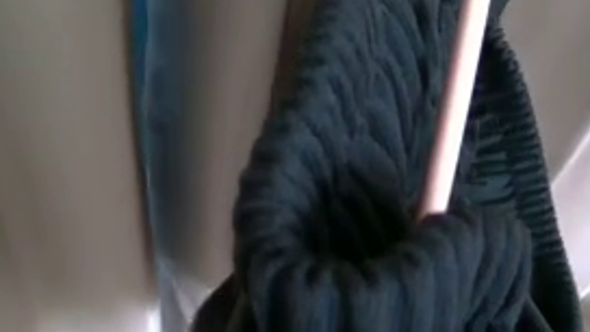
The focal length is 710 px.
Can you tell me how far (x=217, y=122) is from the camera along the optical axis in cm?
52.6

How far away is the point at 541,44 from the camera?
0.558 m

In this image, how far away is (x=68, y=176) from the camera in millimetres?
546

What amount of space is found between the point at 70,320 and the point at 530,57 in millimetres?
516

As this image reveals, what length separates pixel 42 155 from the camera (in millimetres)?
524

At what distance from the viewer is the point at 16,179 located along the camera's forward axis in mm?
540

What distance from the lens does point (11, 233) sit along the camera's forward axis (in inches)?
23.64

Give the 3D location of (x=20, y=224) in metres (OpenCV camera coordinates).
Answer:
(-0.227, 0.049, 0.590)

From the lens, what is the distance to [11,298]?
681 millimetres

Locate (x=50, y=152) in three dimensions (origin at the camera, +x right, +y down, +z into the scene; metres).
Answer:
(-0.177, -0.009, 0.523)

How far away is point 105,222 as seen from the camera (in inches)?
23.44

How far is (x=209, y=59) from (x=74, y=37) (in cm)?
8.6

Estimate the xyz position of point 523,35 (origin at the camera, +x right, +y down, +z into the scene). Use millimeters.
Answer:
(177, -100, 550)

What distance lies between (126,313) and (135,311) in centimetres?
1.0

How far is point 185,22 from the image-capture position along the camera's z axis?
458mm
